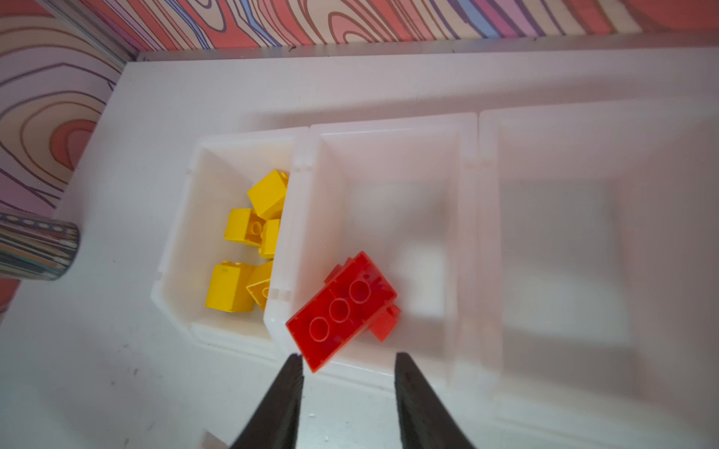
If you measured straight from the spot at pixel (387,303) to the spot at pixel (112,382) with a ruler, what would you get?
About 0.358 meters.
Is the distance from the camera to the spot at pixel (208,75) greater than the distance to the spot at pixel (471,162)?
Yes
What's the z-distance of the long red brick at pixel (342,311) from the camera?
It's roughly 0.149 meters from the lens.
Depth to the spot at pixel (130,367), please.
0.293 meters, roughly.
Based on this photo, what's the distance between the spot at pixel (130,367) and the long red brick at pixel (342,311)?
0.307 meters or so.
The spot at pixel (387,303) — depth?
About 0.147 meters from the camera.
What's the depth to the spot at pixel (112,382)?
0.295 meters, roughly.
